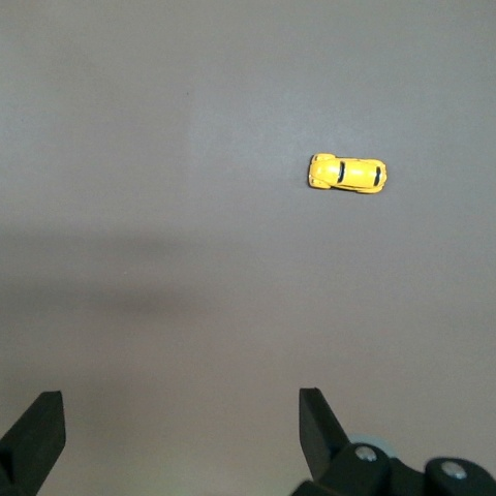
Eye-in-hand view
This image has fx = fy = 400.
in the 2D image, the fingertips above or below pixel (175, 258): below
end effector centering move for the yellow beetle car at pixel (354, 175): 20 cm to the right / 11 cm up
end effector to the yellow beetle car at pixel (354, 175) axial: 37 cm
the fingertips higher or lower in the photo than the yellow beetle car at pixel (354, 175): lower
